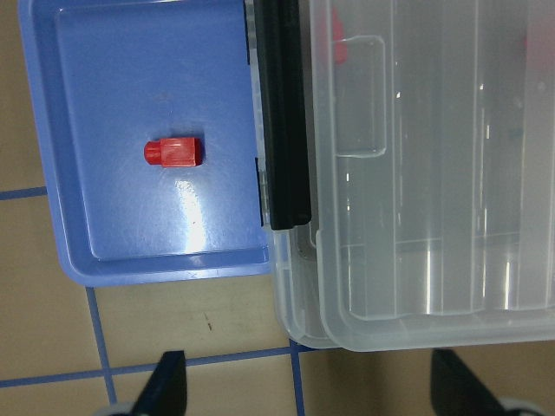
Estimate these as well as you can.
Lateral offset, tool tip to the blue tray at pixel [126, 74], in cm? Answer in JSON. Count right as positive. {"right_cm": -18.2}
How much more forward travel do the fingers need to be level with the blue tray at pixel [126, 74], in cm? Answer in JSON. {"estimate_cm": 30.1}
